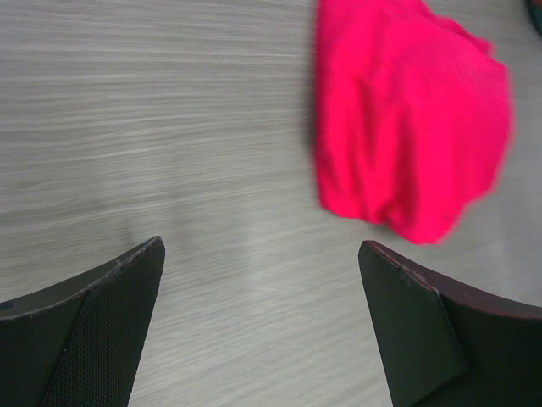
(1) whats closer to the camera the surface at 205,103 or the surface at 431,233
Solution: The surface at 205,103
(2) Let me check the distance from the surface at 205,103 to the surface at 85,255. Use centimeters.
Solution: ~13.1 centimetres
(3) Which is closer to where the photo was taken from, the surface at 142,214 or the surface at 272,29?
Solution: The surface at 142,214
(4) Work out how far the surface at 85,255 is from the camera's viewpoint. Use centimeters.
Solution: ~20.3 centimetres
